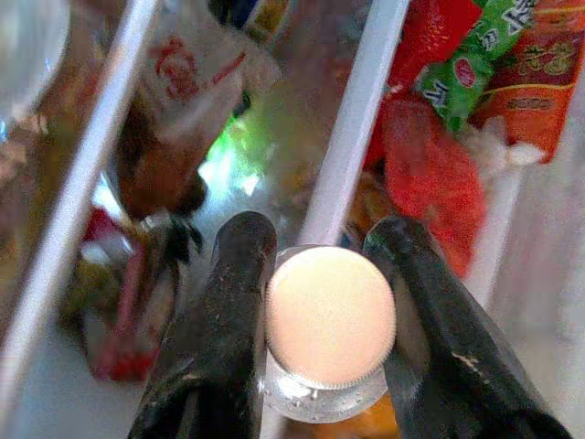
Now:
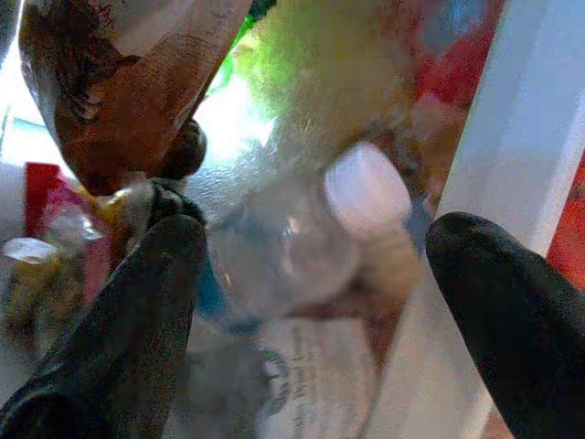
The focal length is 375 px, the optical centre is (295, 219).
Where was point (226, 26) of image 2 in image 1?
[218, 118]
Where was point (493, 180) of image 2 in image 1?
[319, 197]
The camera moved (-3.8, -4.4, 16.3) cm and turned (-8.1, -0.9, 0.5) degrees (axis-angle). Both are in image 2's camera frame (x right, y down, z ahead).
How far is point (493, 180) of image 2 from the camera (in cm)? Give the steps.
In image 1: (319, 197)
Lens distortion: small
Without the rotation = (319, 197) rotated by (8.1, 0.9, -0.5) degrees = (325, 143)
Disparity in x = 325 - 493 = -168 px
Pixels from centre = 325 - 295 = 30 px
Depth = (focal length * move right - pixels from centre * move ahead) / disparity = (375 * (-3.8) - 30 * 16.3) / (-168) = (-1425 - 489) / (-168) = -1914 / (-168) = 11.4 cm
